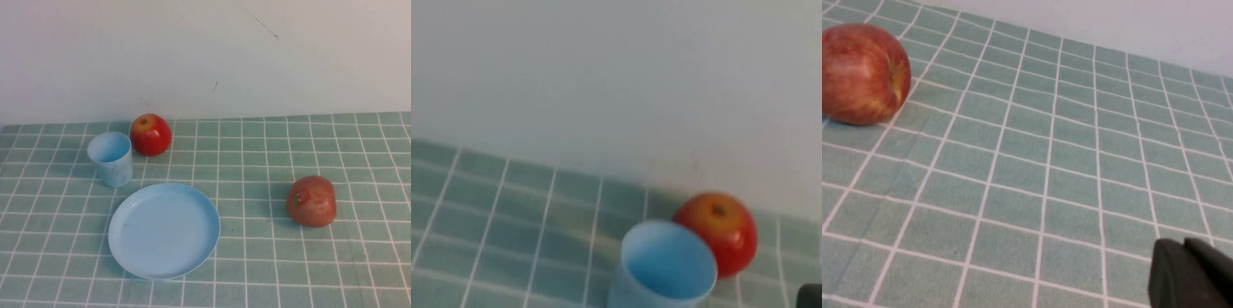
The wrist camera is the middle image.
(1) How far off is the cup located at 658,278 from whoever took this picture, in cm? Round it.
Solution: Approximately 51 centimeters.
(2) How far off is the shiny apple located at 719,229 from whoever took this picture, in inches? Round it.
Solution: Approximately 20 inches.
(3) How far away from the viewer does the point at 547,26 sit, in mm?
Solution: Approximately 497 millimeters.
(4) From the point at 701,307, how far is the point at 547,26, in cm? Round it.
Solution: Approximately 27 centimeters.
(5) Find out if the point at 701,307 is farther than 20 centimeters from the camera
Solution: Yes.
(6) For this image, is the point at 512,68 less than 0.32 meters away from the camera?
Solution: No.
